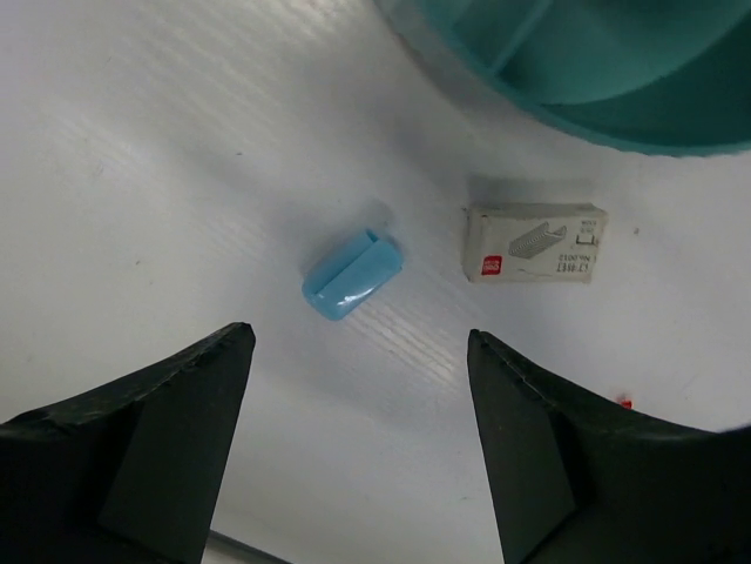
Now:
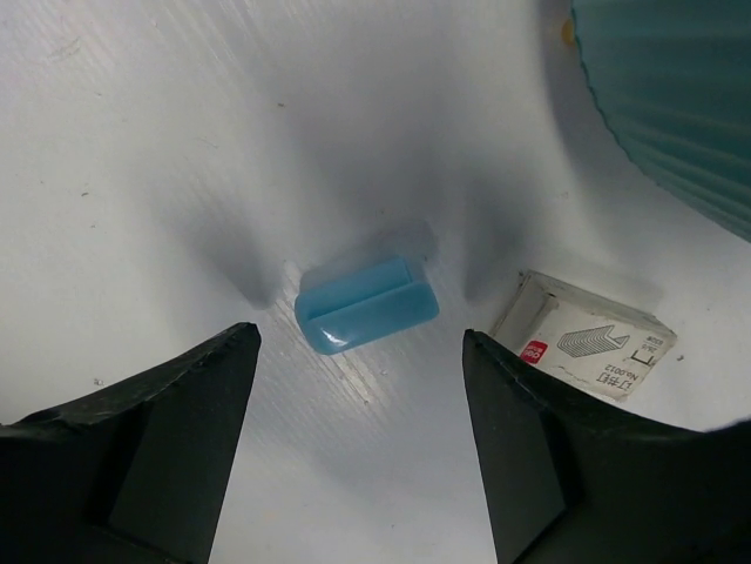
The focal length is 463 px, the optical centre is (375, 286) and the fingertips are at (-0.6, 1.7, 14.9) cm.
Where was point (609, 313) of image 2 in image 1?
[537, 214]
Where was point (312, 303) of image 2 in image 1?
[313, 281]
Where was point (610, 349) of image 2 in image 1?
[555, 242]
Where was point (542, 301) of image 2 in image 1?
[480, 223]
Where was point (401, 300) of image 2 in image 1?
[375, 259]
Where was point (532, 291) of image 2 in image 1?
[476, 219]
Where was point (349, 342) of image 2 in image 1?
[348, 303]
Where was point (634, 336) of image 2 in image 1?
[569, 225]
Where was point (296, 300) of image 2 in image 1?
[301, 284]
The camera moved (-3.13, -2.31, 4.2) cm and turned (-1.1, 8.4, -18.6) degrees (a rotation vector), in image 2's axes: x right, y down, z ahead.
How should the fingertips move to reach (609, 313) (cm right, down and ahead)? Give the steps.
Match in image 1: (537, 214)
Lens distortion: small
Without the rotation = (537, 214) rotated by (1.1, -8.4, 18.6) degrees = (480, 251)
Disparity in x = 480 − 609 = -129 px
Pixels from centre = 480 − 375 = 105 px
Depth = (focal length × move right − pixels from centre × move ahead) / disparity = (463 × (-3.13) − 105 × 4.2) / (-129) = (-1449.19 − 441) / (-129) = -1890.19 / (-129) = 14.7 cm
Right of the camera = (x − centre x) × depth / focal length = (609 − 375) × 14.7 / 463 = 7.4 cm
Down from the camera = (y − centre y) × depth / focal length = (313 − 286) × 14.7 / 463 = 0.9 cm
Offset = (right, down, depth) − fingertips = (7.4, 0.9, 14.7) − (-0.6, 1.7, 14.9) = (8.0, -0.8, -0.2) cm
Would the fingertips close on that exact spot? no
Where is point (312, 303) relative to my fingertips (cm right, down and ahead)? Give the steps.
Match in image 1: (313, 281)
Lens distortion: small
Without the rotation = (313, 281) rotated by (1.1, -8.4, 18.6) degrees = (250, 241)
Disparity in x = 250 − 312 = -62 px
Pixels from centre = 250 − 375 = -125 px
Depth = (focal length × move right − pixels from centre × move ahead) / disparity = (463 × (-3.13) − (-125) × 4.2) / (-62) = (-1449.19 − (-525)) / (-62) = -924.19 / (-62) = 14.9 cm
Right of the camera = (x − centre x) × depth / focal length = (312 − 375) × 14.9 / 463 = -2.0 cm
Down from the camera = (y − centre y) × depth / focal length = (303 − 286) × 14.9 / 463 = 0.5 cm
Offset = (right, down, depth) − fingertips = (-2.0, 0.5, 14.9) − (-0.6, 1.7, 14.9) = (-1.4, -1.2, 0.0) cm
Would the fingertips close on that exact spot? maybe
